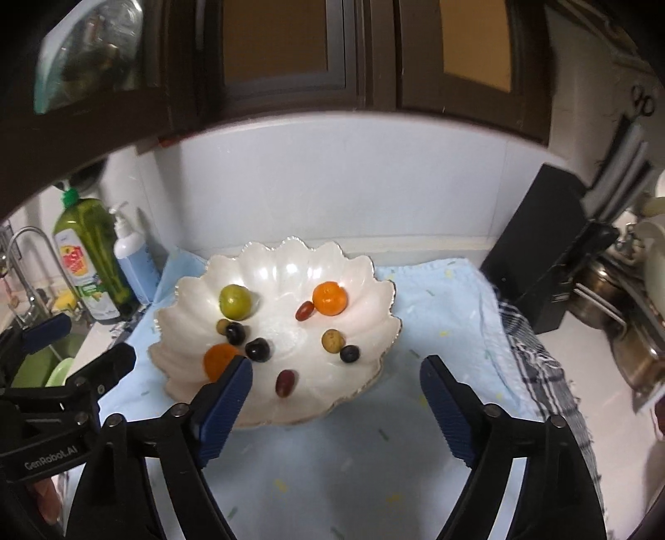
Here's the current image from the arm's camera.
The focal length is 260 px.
Input: Roughly how much farther back than the spot at pixel (303, 433) is the spot at pixel (205, 197)? Roughly is fine.
Output: The spot at pixel (205, 197) sits 12 cm further back.
Input: Roughly how much farther back than the spot at pixel (271, 384) is the spot at pixel (309, 343)? Roughly is fine.
Output: The spot at pixel (309, 343) sits 5 cm further back.
Input: Roughly how much farther back than the spot at pixel (234, 447) is the spot at pixel (541, 254)? Roughly is fine.
Output: The spot at pixel (541, 254) sits 5 cm further back.
Input: please estimate depth for the spot at pixel (380, 253)
Roughly is fine.
Output: The depth is 40 cm.
Input: Between the spot at pixel (380, 253) and the spot at pixel (309, 343), what's the distance? Roughly is fine.
Output: About 19 cm.
